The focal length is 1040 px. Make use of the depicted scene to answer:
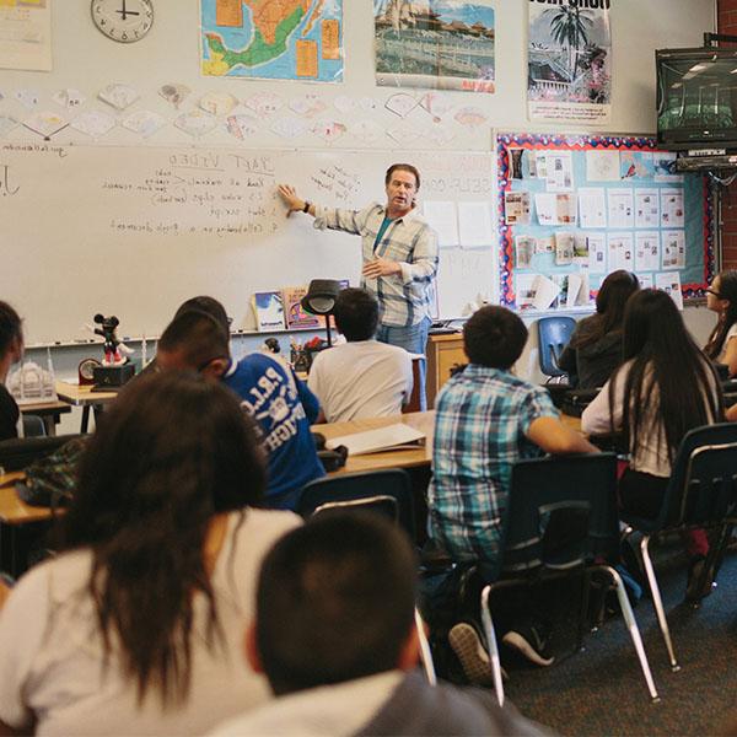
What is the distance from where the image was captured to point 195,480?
154 centimetres

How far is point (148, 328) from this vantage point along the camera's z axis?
5914 millimetres

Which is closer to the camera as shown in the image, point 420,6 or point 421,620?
point 421,620

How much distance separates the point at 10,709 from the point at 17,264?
446 cm

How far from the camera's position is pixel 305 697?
904 millimetres

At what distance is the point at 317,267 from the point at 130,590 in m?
5.01

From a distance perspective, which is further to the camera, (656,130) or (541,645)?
(656,130)

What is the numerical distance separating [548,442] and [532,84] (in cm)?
459

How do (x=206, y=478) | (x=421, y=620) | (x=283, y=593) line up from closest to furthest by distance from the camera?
(x=283, y=593) → (x=206, y=478) → (x=421, y=620)

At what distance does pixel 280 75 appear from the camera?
614 centimetres

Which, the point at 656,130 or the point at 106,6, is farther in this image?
the point at 656,130

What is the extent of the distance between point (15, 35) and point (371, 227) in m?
2.18

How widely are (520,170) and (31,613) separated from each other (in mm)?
6001

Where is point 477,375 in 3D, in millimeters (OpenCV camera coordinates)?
(326, 20, 3109)

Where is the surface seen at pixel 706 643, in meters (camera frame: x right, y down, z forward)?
(1.16, 0.94, 3.55)

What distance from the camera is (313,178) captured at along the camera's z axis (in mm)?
6273

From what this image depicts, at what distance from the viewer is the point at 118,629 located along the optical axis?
4.62 ft

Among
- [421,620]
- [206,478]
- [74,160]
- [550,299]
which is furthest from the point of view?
[550,299]

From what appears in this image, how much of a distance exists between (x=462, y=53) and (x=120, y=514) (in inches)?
227

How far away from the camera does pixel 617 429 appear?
3582mm

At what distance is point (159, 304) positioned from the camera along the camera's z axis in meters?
5.93

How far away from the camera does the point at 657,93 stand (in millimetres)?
7238

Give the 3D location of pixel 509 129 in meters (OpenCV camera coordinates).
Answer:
(0.94, -1.59, 6.93)
